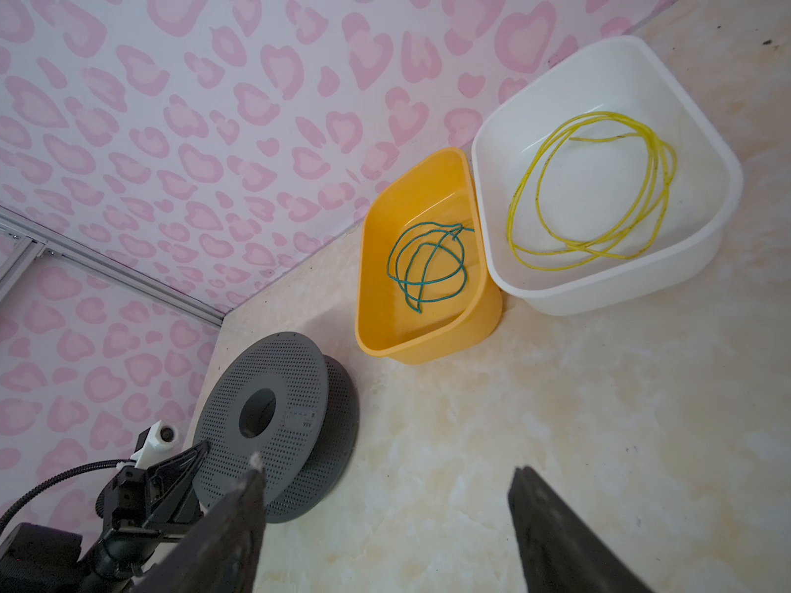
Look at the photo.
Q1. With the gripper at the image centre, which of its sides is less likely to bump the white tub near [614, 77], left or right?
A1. left

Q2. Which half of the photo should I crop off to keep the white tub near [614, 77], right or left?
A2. left

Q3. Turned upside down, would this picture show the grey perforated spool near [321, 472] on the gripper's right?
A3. yes

